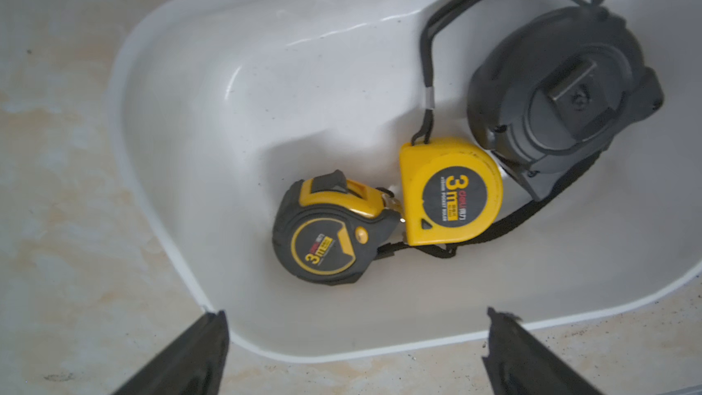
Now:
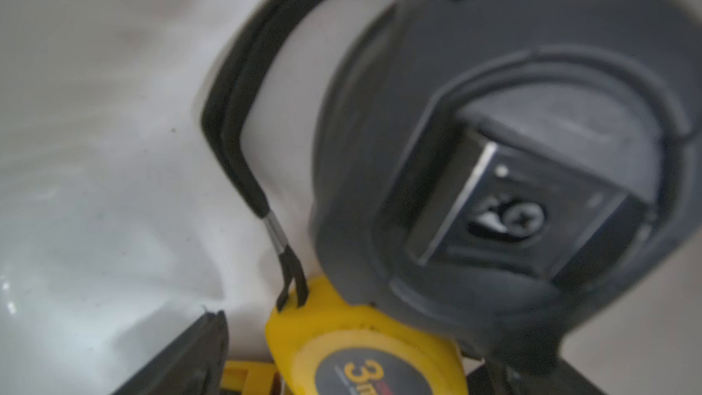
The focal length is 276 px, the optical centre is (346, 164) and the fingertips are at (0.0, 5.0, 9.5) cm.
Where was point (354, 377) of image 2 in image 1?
[450, 185]
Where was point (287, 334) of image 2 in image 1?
[418, 154]
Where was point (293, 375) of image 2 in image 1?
[413, 180]
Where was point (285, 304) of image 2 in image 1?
[416, 141]
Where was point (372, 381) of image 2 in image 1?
[458, 189]
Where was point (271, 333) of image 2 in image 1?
[405, 154]
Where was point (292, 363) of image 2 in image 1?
[417, 172]
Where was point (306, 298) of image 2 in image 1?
[428, 141]
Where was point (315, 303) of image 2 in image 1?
[438, 141]
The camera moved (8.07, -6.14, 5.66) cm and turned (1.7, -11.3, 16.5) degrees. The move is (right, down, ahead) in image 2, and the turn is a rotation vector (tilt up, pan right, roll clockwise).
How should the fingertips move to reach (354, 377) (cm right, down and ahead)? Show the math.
Same point in image 1: (450, 185)
Lens distortion: small
Without the rotation = (450, 185) rotated by (-1.7, 11.3, -16.5) degrees = (521, 154)
Shift in y = 154 - 377 = -223 px
Pixels from centre = 154 - 164 = -10 px
Depth = (focal length * move down - pixels from centre * move ahead) / shift = (276 * (-6.14) - (-10) * 5.66) / (-223) = (-1694.64 - (-56.6)) / (-223) = -1638.04 / (-223) = 7.3 cm
Right of the camera ~ 0.2 cm
Down from the camera ~ 5.3 cm
Offset = (right, down, depth) - fingertips = (0.2, 5.3, 7.3) - (0.0, 5.0, 9.5) = (0.2, 0.3, -2.2) cm
Between the fingers? yes
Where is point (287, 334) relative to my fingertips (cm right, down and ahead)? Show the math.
Same point in image 1: (418, 154)
Lens distortion: small
Without the rotation = (418, 154) rotated by (-1.7, 11.3, -16.5) degrees = (474, 132)
Shift in y = 132 - 334 = -202 px
Pixels from centre = 132 - 164 = -32 px
Depth = (focal length * move down - pixels from centre * move ahead) / shift = (276 * (-6.14) - (-32) * 5.66) / (-202) = (-1694.64 - (-181.12)) / (-202) = -1513.52 / (-202) = 7.5 cm
Right of the camera ~ -1.6 cm
Down from the camera ~ 4.3 cm
Offset = (right, down, depth) - fingertips = (-1.6, 4.3, 7.5) - (0.0, 5.0, 9.5) = (-1.6, -0.7, -2.0) cm
Between the fingers? maybe
